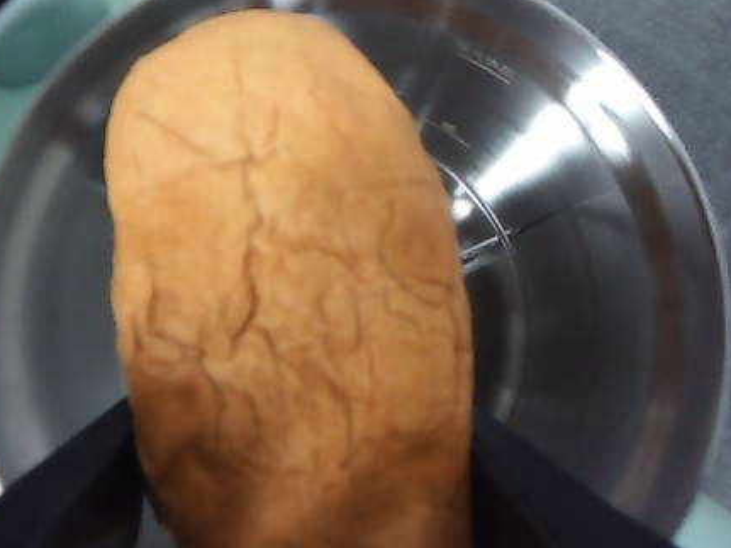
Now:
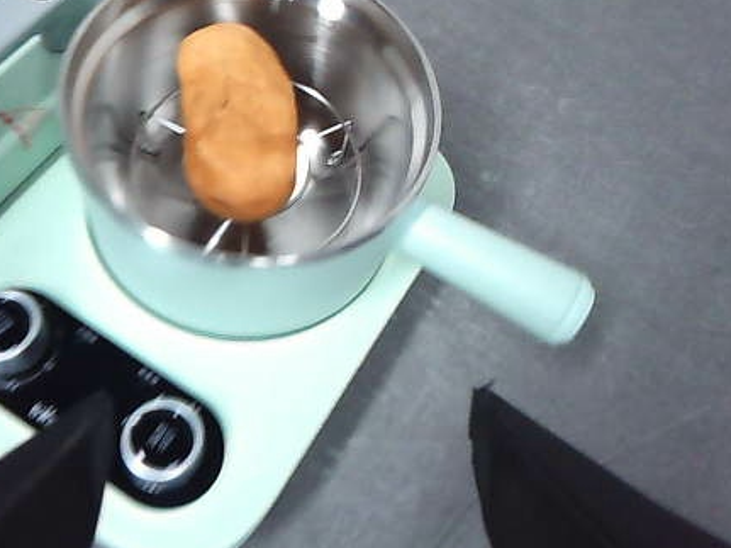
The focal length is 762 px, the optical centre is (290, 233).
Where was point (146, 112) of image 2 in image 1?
hidden
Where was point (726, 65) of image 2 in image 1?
out of view
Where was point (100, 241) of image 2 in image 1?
hidden
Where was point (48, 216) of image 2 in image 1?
hidden
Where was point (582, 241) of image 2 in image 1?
out of view
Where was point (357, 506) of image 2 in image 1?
out of view
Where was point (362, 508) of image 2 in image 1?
out of view
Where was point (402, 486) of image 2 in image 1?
out of view
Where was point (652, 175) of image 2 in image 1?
out of view
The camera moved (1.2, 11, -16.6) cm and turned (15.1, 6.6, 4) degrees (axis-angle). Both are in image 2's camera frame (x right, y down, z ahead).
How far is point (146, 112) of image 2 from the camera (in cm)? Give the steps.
In image 1: hidden, so can't triangulate
Depth ≈ 35.2 cm
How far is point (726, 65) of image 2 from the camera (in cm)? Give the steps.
In image 1: out of view, so can't triangulate
Depth ≈ 54.1 cm
